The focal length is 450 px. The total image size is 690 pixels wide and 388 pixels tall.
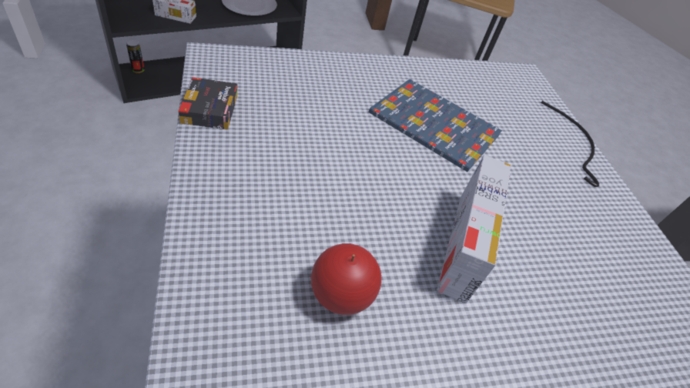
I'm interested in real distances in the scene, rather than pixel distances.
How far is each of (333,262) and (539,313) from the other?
11.00 inches

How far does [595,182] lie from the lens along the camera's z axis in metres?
0.744

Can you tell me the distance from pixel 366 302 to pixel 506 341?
182 mm

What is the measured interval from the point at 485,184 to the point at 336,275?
0.768ft

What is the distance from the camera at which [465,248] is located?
1.620 ft

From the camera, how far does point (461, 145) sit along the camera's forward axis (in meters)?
0.740

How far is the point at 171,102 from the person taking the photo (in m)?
1.913

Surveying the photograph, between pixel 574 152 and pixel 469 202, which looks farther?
pixel 574 152

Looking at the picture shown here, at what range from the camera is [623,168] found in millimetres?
2136

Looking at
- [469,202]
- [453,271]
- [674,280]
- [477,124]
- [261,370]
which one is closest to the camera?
[261,370]

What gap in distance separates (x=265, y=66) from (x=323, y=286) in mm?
489

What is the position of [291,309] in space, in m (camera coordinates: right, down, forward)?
(-0.061, 0.132, 0.507)

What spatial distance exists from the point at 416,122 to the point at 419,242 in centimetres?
24.8

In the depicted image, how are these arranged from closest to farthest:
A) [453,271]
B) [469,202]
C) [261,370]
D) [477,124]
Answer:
[261,370] < [453,271] < [469,202] < [477,124]

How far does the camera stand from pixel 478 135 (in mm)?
765

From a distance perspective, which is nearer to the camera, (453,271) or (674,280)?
(453,271)

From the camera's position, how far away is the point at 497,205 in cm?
54.6

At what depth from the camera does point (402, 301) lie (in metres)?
0.538

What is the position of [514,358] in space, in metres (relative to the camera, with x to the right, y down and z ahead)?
(0.194, 0.189, 0.513)

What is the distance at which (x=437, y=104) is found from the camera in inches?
31.76

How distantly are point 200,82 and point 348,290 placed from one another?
0.436 m

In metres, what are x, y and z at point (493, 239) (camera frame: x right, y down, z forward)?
(0.169, 0.052, 0.509)
